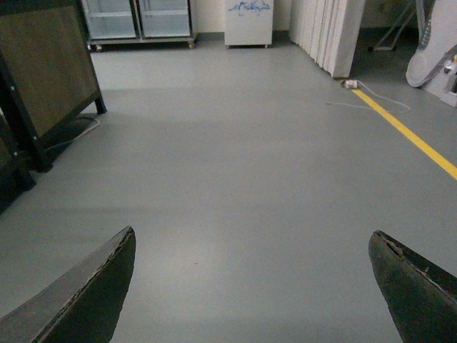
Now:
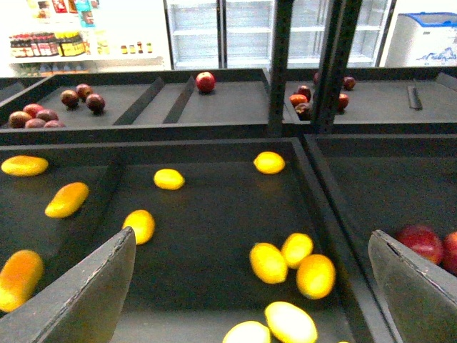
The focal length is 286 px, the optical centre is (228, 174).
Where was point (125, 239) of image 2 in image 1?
on the gripper
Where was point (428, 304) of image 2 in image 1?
on the gripper
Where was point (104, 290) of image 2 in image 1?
on the gripper
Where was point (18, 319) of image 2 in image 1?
on the gripper
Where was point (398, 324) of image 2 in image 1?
on the gripper
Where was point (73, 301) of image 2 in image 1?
on the gripper
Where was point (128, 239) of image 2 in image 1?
on the gripper
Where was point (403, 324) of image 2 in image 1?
on the gripper
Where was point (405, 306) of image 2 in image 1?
on the gripper
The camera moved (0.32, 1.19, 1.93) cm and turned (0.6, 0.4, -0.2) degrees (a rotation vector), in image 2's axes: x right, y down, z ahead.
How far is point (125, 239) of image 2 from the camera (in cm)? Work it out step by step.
Match in image 1: it moves with the camera, so can't triangulate
Depth ≈ 9.0 cm
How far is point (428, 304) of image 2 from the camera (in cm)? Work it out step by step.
Match in image 1: it moves with the camera, so can't triangulate
Depth ≈ 7.5 cm
